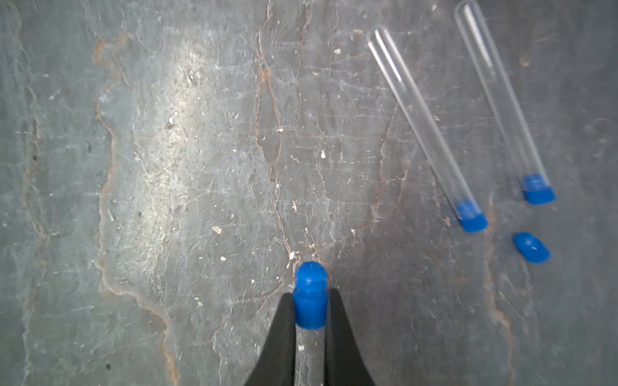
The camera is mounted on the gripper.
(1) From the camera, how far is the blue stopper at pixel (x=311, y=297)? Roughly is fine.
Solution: I'd estimate 9 centimeters.
